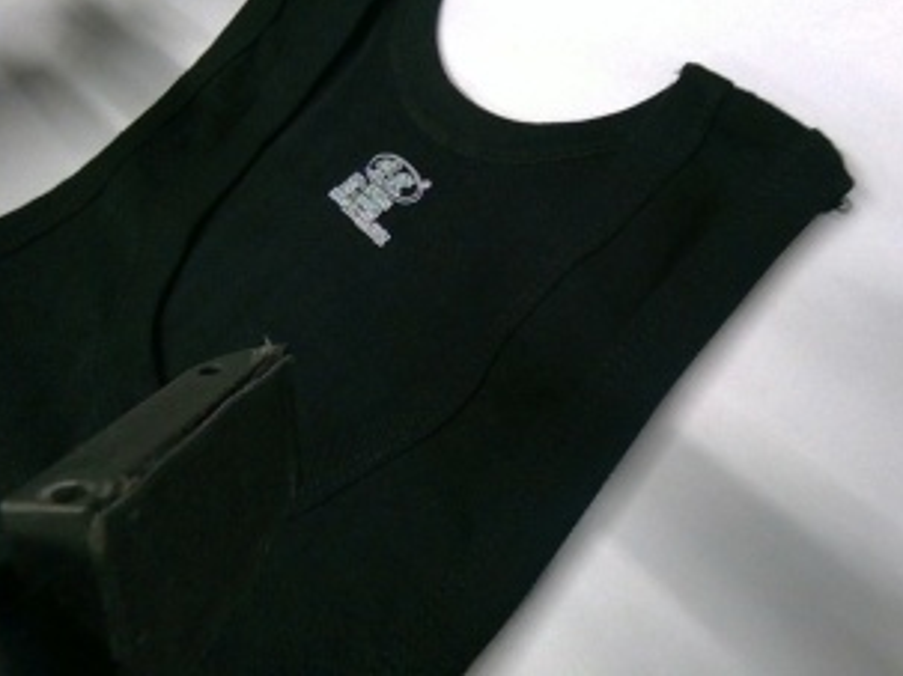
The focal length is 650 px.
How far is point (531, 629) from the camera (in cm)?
13.3
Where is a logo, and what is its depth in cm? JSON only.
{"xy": [388, 186], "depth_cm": 18.6}
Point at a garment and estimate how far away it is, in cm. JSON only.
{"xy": [493, 266], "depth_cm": 16.6}
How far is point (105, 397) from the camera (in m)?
0.183
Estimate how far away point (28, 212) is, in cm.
22.7
